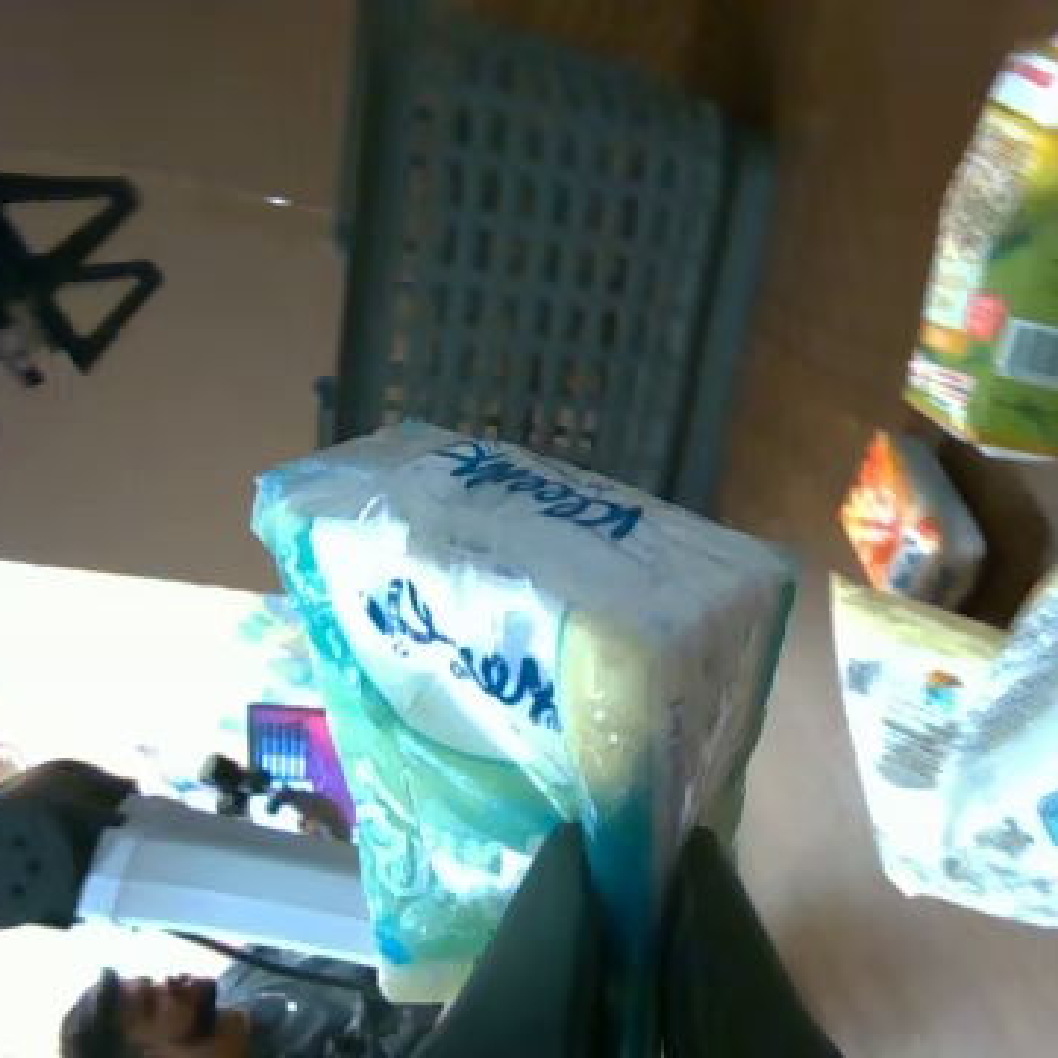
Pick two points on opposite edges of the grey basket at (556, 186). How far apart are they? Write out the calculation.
True size: about 28.3 cm
Opposite edges: (341, 218), (749, 289)
Size in pixels = sqrt((749 - 341)^2 + (289 - 218)^2) = 414 px
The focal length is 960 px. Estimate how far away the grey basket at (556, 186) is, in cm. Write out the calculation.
Distance from the camera = focal length * true size / size in pixels = 960 * 28.3 / 414 = 65.6 cm
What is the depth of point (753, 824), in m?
0.573
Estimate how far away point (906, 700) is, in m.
0.325
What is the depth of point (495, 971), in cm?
6.5
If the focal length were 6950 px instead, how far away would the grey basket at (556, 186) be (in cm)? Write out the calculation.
Distance from the camera = focal length * true size / size in pixels = 6950 * 28.3 / 414 = 475.1 cm
